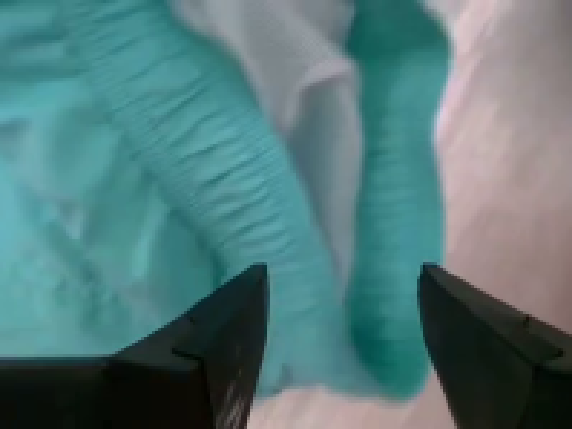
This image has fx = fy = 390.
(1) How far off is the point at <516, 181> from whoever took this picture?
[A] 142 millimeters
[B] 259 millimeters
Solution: [B] 259 millimeters
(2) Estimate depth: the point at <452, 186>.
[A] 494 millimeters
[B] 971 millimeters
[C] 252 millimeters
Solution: [C] 252 millimeters
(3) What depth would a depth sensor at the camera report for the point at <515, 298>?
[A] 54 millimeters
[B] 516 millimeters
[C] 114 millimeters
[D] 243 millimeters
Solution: [D] 243 millimeters
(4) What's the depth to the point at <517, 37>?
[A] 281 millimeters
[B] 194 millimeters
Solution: [A] 281 millimeters
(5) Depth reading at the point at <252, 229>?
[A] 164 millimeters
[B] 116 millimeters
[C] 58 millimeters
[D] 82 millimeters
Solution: [A] 164 millimeters
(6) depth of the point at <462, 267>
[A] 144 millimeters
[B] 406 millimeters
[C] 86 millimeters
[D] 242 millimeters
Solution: [D] 242 millimeters
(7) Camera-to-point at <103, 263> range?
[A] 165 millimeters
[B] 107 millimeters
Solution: [A] 165 millimeters
